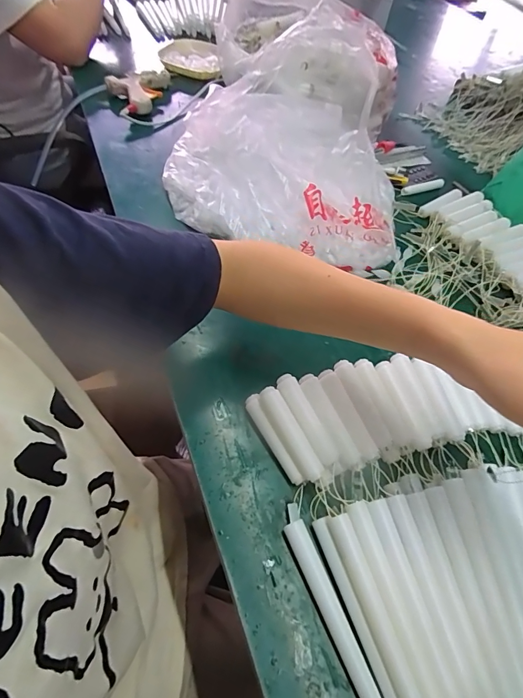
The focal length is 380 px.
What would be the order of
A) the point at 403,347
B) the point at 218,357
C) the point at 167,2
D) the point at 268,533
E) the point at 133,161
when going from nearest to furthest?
the point at 403,347 → the point at 268,533 → the point at 218,357 → the point at 133,161 → the point at 167,2

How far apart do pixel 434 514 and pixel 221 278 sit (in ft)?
0.85

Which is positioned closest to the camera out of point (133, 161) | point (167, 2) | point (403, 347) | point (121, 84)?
point (403, 347)

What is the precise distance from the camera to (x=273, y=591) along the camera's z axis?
28.4cm

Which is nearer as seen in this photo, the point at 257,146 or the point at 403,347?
the point at 403,347

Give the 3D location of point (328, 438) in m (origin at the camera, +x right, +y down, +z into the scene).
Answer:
(0.059, 0.079, 0.335)

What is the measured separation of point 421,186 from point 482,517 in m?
0.53

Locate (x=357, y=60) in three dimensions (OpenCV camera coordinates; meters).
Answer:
(0.118, -0.354, 0.481)

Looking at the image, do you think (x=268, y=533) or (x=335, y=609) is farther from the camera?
(x=268, y=533)

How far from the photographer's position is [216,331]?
1.400 feet

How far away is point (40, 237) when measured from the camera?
22.8 centimetres

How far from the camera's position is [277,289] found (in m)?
0.30

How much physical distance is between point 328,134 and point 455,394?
39.7 cm

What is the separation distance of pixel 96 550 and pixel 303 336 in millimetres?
286

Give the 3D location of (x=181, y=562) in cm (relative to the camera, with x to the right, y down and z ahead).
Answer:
(-11.1, 29.7, 52.6)

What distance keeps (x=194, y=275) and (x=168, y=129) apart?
0.51 meters

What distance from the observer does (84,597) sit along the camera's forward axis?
0.29 metres

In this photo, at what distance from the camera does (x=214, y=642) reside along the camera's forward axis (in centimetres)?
47.8

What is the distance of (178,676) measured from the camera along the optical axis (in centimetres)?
43.8

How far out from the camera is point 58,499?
25.7 cm

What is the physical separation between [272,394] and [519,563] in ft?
0.78

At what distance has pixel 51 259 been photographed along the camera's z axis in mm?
236

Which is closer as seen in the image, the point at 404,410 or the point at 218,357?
the point at 404,410
